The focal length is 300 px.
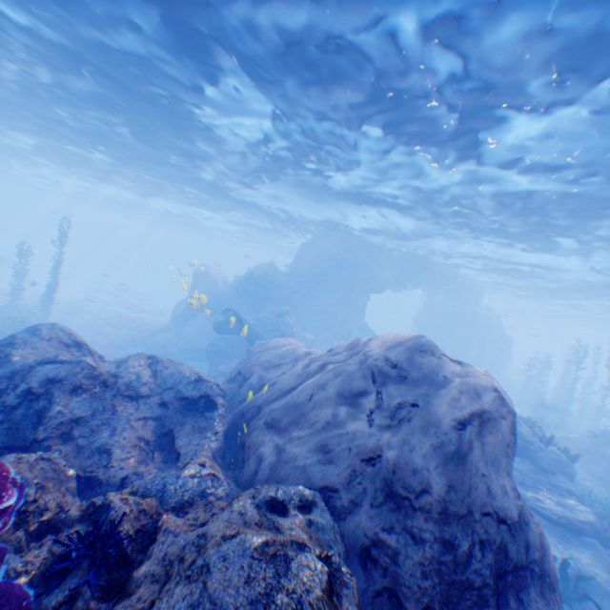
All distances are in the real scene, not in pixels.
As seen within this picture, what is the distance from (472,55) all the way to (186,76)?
9.43 meters

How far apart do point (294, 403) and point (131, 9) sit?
38.5ft

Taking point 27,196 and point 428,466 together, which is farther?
point 27,196

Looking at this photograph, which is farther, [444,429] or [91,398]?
[91,398]

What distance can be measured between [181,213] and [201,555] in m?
41.5

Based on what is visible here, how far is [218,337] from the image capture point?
2088cm

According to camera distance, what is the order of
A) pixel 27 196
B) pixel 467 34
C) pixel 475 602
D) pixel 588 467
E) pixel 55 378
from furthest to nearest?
pixel 27 196 → pixel 588 467 → pixel 467 34 → pixel 55 378 → pixel 475 602

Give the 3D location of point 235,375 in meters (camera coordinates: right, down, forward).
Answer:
(-2.30, 2.33, 10.16)

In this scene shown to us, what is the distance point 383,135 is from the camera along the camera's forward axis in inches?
460

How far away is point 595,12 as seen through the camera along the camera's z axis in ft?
19.6

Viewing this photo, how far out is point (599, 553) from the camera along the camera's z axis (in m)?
9.05

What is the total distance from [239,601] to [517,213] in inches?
733

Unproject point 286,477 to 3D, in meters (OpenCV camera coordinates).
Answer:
(-0.26, 2.41, 4.27)

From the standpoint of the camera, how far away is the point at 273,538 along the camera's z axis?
8.93 ft

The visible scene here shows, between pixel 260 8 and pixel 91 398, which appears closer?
pixel 91 398

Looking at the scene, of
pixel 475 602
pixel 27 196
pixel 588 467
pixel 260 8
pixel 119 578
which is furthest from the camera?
pixel 27 196

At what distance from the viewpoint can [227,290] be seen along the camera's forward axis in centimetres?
2880

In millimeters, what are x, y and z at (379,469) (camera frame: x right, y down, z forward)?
(966, 2124, 3939)

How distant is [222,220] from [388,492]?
36613 mm

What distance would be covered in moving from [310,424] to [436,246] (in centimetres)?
2342

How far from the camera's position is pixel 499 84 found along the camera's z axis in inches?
320

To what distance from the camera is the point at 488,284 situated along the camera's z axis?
34.8m

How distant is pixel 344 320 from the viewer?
95.3 feet
